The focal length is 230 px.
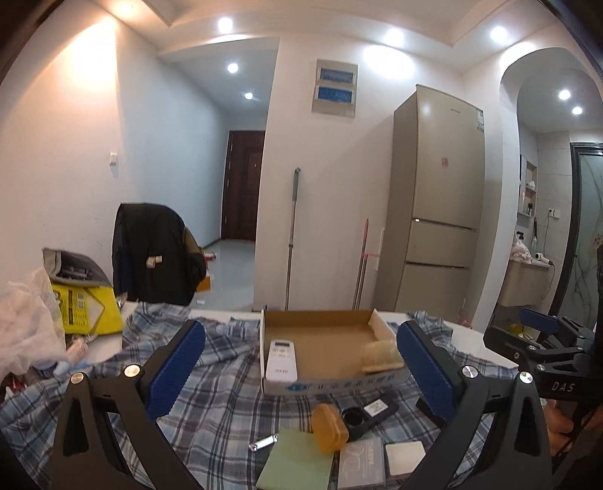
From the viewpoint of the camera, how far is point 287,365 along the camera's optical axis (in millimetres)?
291

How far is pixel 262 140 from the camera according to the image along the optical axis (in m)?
3.932

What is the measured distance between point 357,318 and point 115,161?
6.824 ft

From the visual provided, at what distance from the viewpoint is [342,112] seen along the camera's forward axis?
1.450 meters

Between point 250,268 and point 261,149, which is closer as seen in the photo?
point 250,268

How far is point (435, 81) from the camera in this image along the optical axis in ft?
4.347

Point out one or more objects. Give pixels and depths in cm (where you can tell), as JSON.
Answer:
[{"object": "white remote", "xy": [281, 358], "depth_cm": 31.2}, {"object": "plaid cloth", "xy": [226, 377], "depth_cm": 28.8}, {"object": "cardboard box", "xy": [320, 324], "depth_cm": 46.1}, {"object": "orange case", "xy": [329, 428], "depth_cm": 19.6}, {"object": "clear yellowish container", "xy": [381, 356]}]

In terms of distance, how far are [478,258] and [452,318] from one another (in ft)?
1.707

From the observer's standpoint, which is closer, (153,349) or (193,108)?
(153,349)

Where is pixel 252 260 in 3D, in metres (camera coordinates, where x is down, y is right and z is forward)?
(0.086, -0.728, 3.423)

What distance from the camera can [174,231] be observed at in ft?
4.124

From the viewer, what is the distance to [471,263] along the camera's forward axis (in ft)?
3.905

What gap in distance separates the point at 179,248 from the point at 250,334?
1.090 metres

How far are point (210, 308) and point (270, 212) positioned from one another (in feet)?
3.257

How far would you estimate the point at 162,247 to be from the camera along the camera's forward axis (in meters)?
1.215

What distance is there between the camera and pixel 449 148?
3.377ft

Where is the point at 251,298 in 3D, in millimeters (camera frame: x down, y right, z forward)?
(428, -485, 2202)
